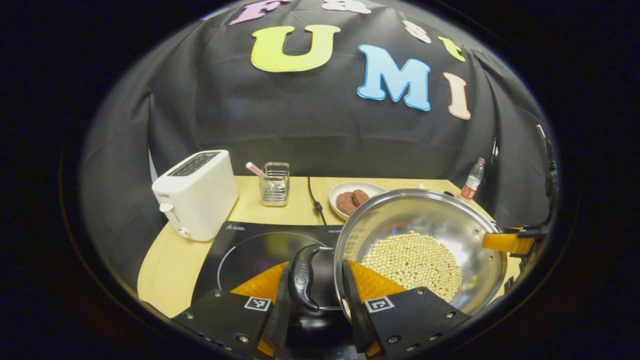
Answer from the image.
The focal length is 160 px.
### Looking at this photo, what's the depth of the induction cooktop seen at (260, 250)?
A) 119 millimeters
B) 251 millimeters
B

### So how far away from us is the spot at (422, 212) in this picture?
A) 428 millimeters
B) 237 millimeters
B

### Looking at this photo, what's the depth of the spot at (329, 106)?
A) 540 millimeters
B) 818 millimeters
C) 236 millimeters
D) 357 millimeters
A

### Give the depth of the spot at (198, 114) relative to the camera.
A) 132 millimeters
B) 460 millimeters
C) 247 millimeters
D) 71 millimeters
B

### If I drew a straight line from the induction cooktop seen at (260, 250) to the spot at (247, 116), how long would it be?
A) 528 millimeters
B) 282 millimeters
A

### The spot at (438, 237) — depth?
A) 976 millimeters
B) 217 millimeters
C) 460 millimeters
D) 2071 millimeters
B

